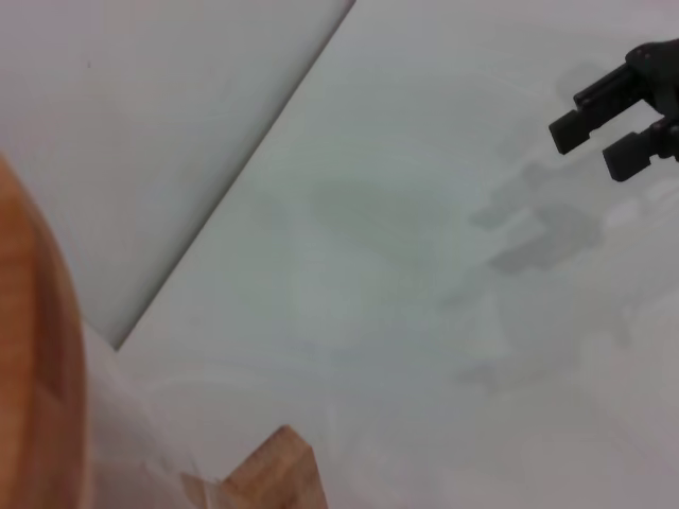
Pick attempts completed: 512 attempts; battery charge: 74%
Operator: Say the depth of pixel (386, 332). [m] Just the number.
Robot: 0.415
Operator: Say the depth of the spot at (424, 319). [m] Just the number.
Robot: 0.417
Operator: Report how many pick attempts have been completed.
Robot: 512 attempts
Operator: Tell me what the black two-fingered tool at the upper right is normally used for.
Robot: It is normally used for grasping and moving objects.
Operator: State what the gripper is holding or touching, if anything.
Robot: Nothing
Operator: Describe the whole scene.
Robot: A pale, glossy surface fills most of the view, with a dark diagonal seam separating it from another pale area at the upper left. A curved orange-brown object runs along the left edge, and a wooden-looking piece pokes in at the bottom. Black gripper fingers reach in from the upper right, above soft grey shadows or reflections.
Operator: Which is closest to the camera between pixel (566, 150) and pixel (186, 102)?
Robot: pixel (566, 150)
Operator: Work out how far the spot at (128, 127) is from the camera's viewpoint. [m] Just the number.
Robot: 0.396
